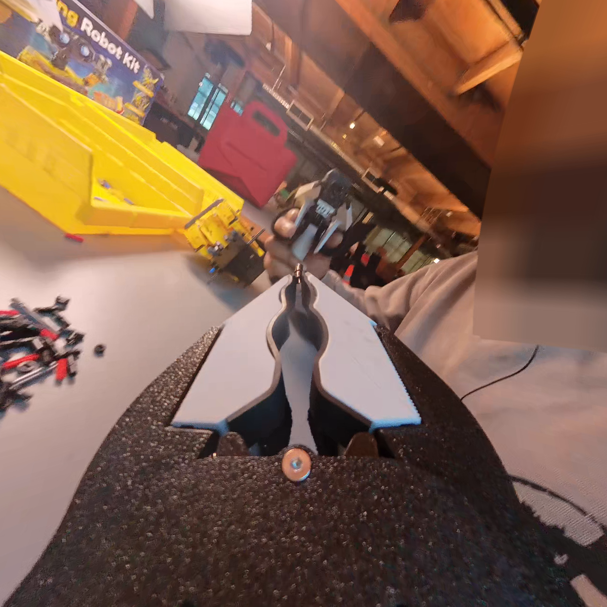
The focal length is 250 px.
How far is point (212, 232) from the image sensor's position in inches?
16.72

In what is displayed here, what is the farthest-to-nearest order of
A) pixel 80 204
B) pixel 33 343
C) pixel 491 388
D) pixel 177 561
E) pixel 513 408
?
pixel 80 204 → pixel 491 388 → pixel 513 408 → pixel 33 343 → pixel 177 561

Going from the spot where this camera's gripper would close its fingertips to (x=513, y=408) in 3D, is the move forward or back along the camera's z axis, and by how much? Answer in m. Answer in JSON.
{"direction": "forward", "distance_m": 0.076}

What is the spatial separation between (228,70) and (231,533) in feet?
20.14

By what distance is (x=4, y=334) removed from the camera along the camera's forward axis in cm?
16.7

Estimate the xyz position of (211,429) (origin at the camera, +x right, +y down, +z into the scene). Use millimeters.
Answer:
(-23, 31, 63)

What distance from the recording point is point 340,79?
340.4cm

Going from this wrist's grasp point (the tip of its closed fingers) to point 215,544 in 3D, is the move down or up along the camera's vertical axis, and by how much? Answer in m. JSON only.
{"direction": "down", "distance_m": 0.054}

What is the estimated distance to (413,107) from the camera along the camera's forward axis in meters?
3.45

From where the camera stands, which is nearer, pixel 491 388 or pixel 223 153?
pixel 491 388

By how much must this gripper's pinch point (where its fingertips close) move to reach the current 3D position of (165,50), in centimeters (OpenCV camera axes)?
(-183.5, -335.5, 323.3)

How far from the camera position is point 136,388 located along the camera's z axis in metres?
0.20

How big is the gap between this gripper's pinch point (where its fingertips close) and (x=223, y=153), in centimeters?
106.6

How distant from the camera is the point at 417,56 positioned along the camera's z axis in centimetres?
316.6

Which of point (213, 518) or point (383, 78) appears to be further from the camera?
point (383, 78)

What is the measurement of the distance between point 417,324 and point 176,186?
0.46 m

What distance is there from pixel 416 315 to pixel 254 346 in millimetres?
344

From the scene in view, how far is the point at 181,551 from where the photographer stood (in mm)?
41

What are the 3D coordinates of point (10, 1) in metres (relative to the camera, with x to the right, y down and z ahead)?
(-0.278, -0.286, 0.241)

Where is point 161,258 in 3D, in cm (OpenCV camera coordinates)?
(-21.4, -6.8, 38.4)

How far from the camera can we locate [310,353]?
43.0cm

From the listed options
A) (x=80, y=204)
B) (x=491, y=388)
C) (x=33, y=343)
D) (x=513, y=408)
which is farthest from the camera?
(x=80, y=204)

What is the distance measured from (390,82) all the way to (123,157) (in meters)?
4.20

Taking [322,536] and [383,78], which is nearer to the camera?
[322,536]

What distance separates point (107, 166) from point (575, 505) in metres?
0.71

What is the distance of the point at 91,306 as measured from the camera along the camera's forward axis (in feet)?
0.77

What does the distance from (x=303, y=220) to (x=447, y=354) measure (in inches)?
9.76
